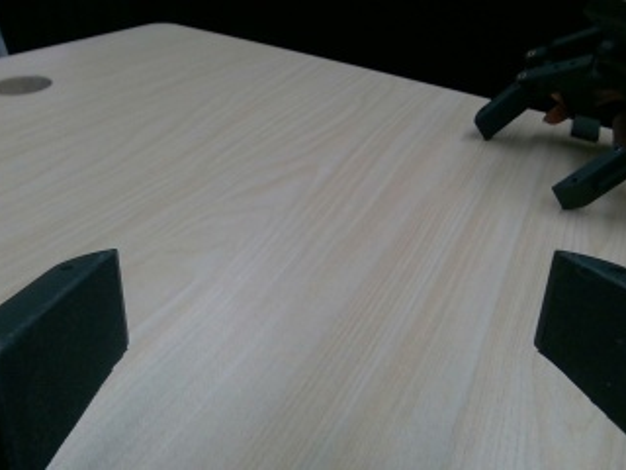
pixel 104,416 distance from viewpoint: 5.6 inches.
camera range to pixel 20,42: 77.3 inches.
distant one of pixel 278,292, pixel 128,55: Pixel 128,55.
